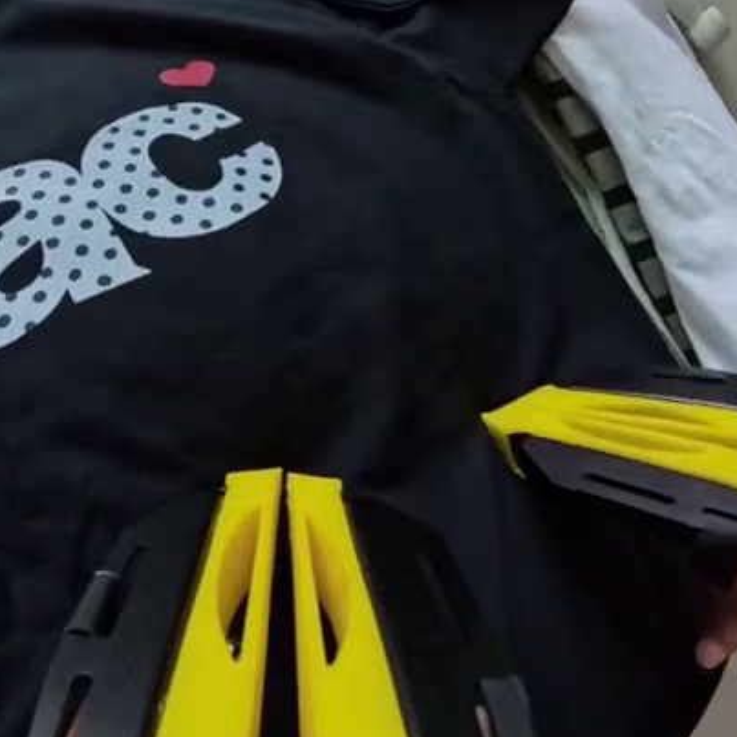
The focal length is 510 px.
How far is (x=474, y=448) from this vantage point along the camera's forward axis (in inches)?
8.95

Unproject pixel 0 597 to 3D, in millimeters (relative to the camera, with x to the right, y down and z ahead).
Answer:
(-124, 71, 130)

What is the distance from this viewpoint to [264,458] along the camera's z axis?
7.42 inches

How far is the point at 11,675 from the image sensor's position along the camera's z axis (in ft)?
0.398

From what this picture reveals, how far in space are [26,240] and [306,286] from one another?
0.400 ft

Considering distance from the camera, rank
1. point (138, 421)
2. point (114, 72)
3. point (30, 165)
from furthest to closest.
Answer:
point (114, 72)
point (30, 165)
point (138, 421)

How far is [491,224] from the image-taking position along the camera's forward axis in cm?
29.2

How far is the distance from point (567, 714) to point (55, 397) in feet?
0.849

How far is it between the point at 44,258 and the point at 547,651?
27.6 centimetres

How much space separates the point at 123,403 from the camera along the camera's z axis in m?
0.175

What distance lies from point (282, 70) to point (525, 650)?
1.091 ft

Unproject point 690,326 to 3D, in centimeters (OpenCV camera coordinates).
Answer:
(22.7, -4.1, 33.3)

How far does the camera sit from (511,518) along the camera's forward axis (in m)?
0.220

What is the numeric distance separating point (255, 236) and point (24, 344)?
0.108 m

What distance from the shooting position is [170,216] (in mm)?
216

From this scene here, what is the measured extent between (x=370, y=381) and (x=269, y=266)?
66 millimetres

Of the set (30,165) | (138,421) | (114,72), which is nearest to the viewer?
(138,421)

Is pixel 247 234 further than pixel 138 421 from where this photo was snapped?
Yes

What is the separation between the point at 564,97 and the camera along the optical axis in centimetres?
34.0

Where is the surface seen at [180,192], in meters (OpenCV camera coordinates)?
(-0.082, -0.084, 0.223)

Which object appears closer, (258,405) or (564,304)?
(258,405)

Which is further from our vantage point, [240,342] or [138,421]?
[240,342]

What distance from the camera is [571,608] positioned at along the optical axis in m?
0.214
